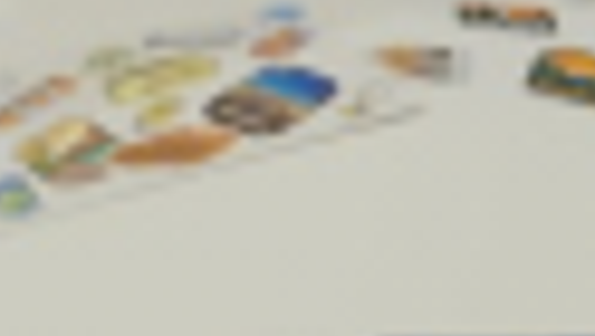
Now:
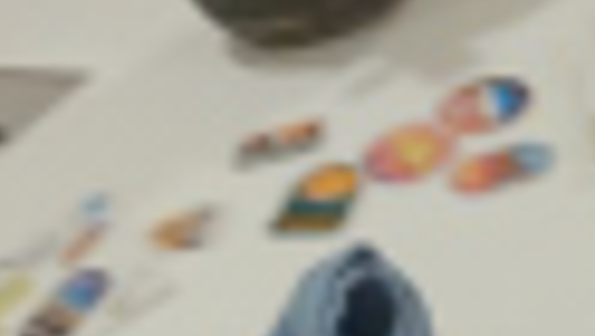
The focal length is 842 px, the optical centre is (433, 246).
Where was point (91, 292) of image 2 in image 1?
[308, 90]
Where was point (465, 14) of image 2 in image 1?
out of view
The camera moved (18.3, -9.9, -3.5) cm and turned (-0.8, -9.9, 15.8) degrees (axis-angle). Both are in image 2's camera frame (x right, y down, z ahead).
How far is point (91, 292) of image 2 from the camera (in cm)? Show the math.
In image 1: (308, 90)
Lens distortion: too large to triangulate
Estimated depth ≈ 45.4 cm
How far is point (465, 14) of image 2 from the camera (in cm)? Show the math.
In image 1: out of view, so can't triangulate
Estimated depth ≈ 58.4 cm
